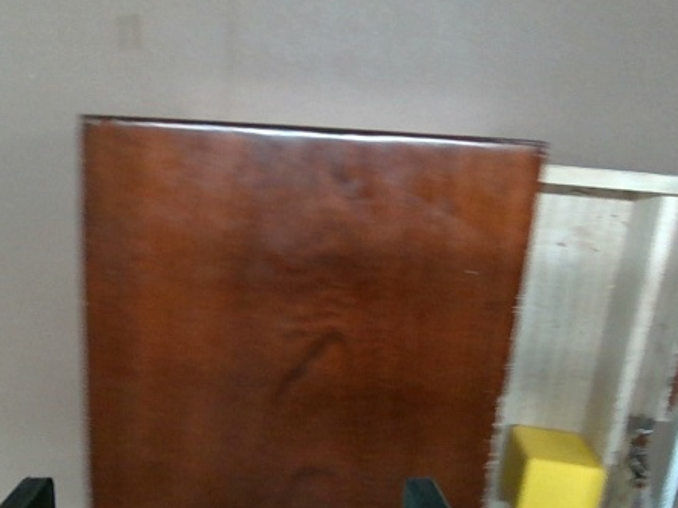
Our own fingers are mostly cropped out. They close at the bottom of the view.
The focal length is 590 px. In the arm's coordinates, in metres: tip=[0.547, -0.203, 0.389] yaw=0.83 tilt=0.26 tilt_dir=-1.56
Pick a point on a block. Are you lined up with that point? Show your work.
Block: at (553, 476)
Going straight down, the gripper lands at: (307, 301)
Gap right in the image: about 0.154 m
Gap up in the image: about -0.123 m
Image right, in the arm's axes = (cos(yaw), sin(yaw)) = (cos(0.83), sin(0.83)) = (0.675, 0.738)
Image up, in the arm's axes = (-sin(yaw), cos(yaw)) = (-0.738, 0.675)
Move = gap right * image right + gap up * image up = 0.154 * (0.675, 0.738) + (-0.123) * (-0.738, 0.675) = (0.195, 0.031) m
New position = tip + move = (0.547, -0.203) + (0.195, 0.031) = (0.742, -0.172) m
Distance to move = sqrt(0.195^2 + 0.031^2) = 0.197 m
Lined up (within 0.02 m)? 0.197 >= 0.02, so no
